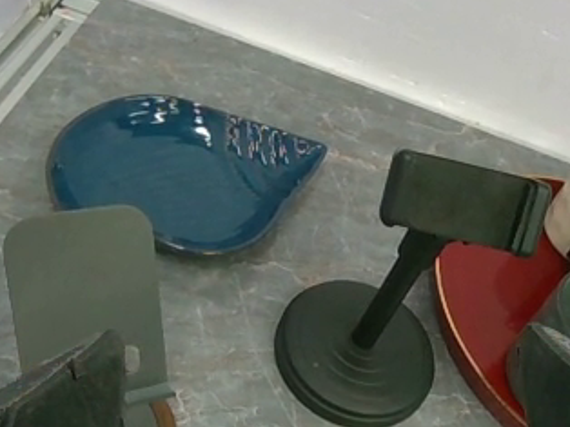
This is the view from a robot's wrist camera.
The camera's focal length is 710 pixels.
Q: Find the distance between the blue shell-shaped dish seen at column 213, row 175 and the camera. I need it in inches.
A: 21.5 in or so.
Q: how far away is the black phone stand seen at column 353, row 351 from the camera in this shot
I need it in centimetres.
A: The camera is 47.3 cm from the black phone stand seen at column 353, row 351.
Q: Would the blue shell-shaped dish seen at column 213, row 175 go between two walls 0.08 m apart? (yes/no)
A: no
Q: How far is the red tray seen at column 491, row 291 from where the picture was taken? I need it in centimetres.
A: It's roughly 57.0 cm from the lens.
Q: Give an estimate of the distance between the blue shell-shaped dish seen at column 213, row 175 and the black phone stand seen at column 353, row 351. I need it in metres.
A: Somewhere around 0.180 m.
